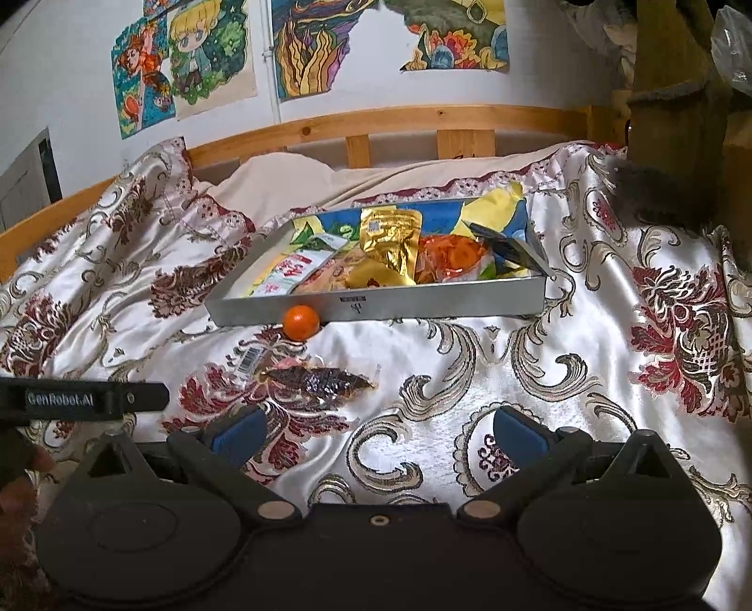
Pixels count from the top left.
Turning the photo upside down by spinning it 180 degrees, on which side would the flowery bed cover at pixel (640, 338) appear, right or left?
[a] left
[b] right
a
Which half of the photo would you search to find the part of the flowery bed cover at pixel (640, 338), left or right?
[a] left
[b] right
b
